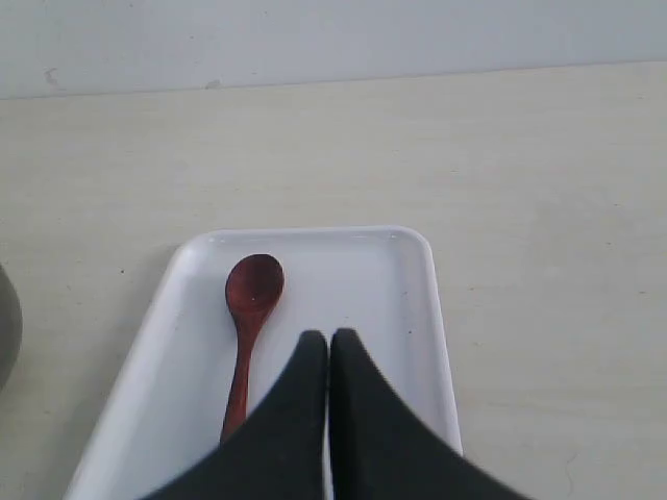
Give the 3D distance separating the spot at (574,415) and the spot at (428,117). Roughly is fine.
355 mm
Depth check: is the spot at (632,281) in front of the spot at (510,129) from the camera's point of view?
yes
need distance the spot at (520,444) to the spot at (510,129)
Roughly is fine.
337 mm
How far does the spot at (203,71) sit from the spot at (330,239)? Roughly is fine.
361 mm
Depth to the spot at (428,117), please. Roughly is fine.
554 mm
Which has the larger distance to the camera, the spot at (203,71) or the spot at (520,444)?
the spot at (203,71)
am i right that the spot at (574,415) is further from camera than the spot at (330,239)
no
